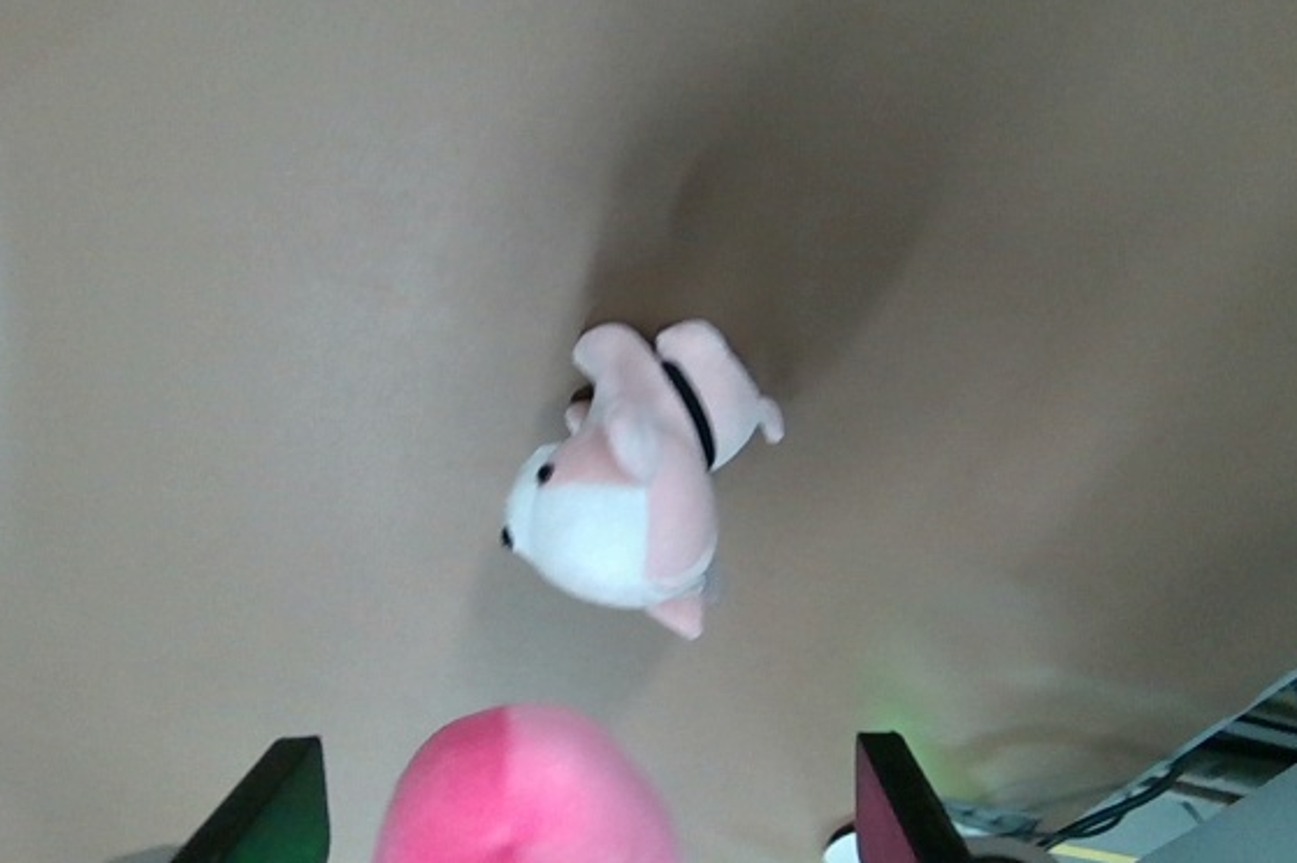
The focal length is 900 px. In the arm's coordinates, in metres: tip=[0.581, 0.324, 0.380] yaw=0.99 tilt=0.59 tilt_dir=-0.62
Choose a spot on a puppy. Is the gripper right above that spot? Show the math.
Puppy: pixel (632, 486)
Where the gripper would land: (639, 50)
Offset right in the picture ≈ -0.001 m
Offset up in the picture ≈ -0.167 m
Picture right, in the arm's axes = (cos(yaw), sin(yaw)) = (cos(0.99), sin(0.99)) = (0.549, 0.836)
Picture up, in the arm's axes = (-sin(yaw), cos(yaw)) = (-0.836, 0.549)
Move = offset right × picture right + offset up × picture up = -0.001 × (0.549, 0.836) + (-0.167) × (-0.836, 0.549) = (0.139, -0.093) m
Goal = tip + move = (0.581, 0.324) + (0.139, -0.093) = (0.720, 0.231) m
Length of the move = √(0.139² + (-0.093)²) = 0.167 m
Lined up (within 0.02 m)? 0.167 ≥ 0.02, so no
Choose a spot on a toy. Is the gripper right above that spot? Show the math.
Toy: pixel (523, 847)
Where the gripper would land: (639, 50)
Offset right in the picture ≈ -0.026 m
Offset up in the picture ≈ -0.109 m
Picture right, in the arm's axes = (cos(yaw), sin(yaw)) = (cos(0.99), sin(0.99)) = (0.549, 0.836)
Picture up, in the arm's axes = (-sin(yaw), cos(yaw)) = (-0.836, 0.549)
Move = offset right × picture right + offset up × picture up = -0.026 × (0.549, 0.836) + (-0.109) × (-0.836, 0.549) = (0.077, -0.082) m
Goal = tip + move = (0.581, 0.324) + (0.077, -0.082) = (0.658, 0.242) m
Length of the move = √(0.077² + (-0.082)²) = 0.112 m
Lined up (within 0.02 m)? 0.112 ≥ 0.02, so no
